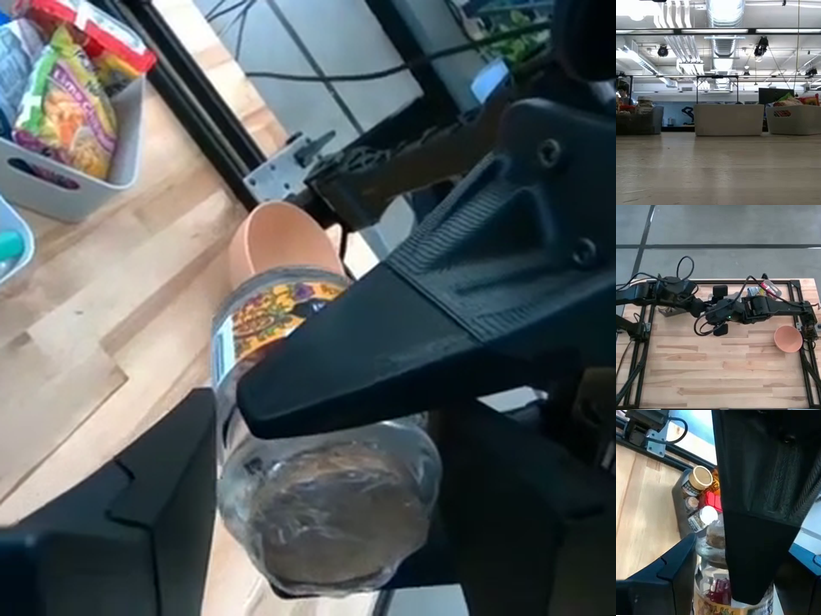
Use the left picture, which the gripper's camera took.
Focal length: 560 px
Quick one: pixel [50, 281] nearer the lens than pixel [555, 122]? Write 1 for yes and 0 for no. 0
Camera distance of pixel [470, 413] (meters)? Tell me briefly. 0.09 m, roughly.
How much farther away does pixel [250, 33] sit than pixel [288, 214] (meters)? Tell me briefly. Something like 1.87 m.
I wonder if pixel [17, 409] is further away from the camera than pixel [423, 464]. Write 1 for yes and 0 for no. 1
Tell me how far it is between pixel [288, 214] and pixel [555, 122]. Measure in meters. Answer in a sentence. My estimate is 0.53 m.
